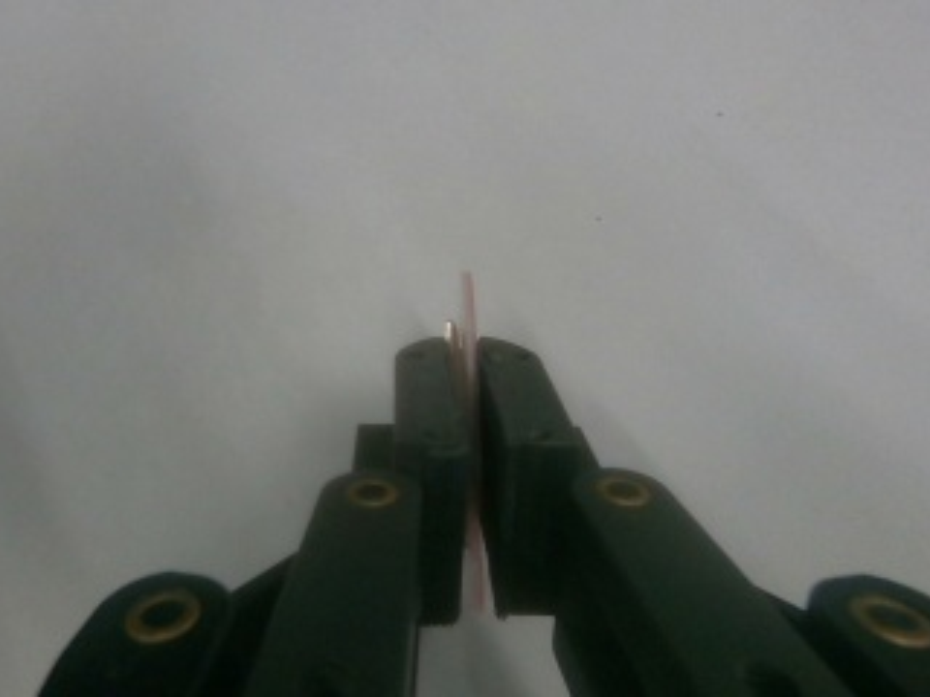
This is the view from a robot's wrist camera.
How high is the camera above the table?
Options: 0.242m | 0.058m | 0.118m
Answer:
0.118m
